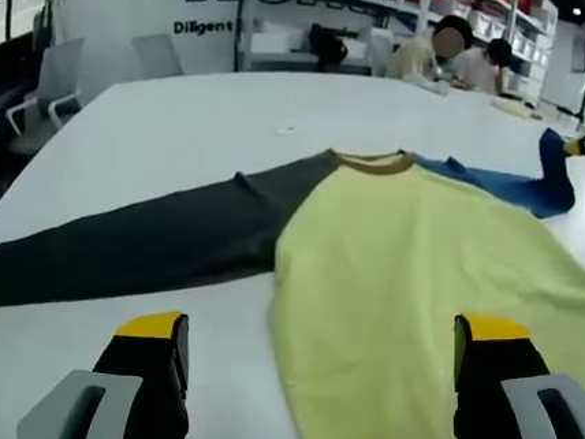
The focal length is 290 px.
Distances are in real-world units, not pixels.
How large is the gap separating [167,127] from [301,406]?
1.525 ft

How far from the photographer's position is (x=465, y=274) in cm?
22.1

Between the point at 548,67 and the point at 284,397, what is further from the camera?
the point at 548,67

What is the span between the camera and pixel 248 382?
6.00 inches

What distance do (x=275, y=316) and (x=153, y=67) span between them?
1.838 m

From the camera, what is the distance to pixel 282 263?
0.220m

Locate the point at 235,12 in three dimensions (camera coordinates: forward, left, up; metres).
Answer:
(2.012, 0.547, 1.746)

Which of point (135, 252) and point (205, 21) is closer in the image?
point (135, 252)

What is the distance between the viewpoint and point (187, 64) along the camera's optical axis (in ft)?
7.123

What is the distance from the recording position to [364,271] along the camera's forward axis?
8.79 inches

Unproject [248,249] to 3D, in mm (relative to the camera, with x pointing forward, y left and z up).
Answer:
(234, 36, -25)

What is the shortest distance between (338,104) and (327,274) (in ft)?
1.697

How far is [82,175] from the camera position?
318 mm

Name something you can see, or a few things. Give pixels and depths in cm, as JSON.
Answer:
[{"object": "garment", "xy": [428, 274], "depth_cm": 22.0}, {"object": "dark sleeve", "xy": [126, 240], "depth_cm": 23.2}, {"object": "white tabletop", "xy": [196, 108], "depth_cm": 54.9}]

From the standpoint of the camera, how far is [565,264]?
0.217 meters

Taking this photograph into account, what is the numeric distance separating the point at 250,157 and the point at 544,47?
5.414 meters

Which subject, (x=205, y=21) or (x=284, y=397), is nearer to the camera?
(x=284, y=397)

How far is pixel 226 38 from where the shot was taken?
2132 mm
